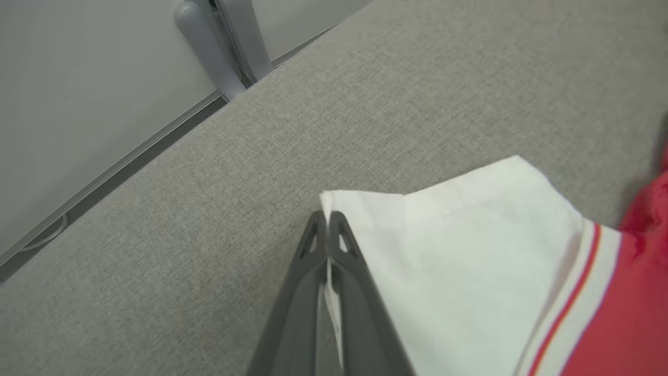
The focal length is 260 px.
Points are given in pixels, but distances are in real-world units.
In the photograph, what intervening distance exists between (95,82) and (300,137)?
0.363 m

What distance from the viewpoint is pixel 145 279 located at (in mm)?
129

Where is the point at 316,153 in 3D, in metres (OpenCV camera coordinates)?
(-0.010, -0.025, 0.143)

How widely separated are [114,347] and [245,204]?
0.095m

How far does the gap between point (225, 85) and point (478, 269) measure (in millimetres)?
501

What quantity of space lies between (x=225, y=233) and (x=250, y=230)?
14 millimetres

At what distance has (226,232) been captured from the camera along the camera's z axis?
0.435 ft

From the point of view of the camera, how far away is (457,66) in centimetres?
16.4

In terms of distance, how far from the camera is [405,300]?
120 mm

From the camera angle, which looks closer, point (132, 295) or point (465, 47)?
point (132, 295)

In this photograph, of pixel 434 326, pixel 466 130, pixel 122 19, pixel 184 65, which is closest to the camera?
pixel 434 326

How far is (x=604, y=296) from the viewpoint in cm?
11.1

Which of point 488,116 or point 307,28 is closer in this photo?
point 488,116

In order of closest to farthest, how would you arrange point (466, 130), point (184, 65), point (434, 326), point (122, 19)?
point (434, 326), point (466, 130), point (122, 19), point (184, 65)

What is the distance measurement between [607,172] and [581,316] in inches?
3.86

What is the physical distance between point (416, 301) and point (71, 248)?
0.635 ft

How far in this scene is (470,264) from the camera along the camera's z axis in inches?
4.86

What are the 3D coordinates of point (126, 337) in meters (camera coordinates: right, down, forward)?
(-0.102, 0.069, 0.120)

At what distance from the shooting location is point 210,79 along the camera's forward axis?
0.445m

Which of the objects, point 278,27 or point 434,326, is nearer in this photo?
point 434,326

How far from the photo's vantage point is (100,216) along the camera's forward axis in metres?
0.146

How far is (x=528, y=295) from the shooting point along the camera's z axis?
0.117 meters

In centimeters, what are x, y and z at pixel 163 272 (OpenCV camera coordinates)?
(-8.8, 3.8, 12.9)
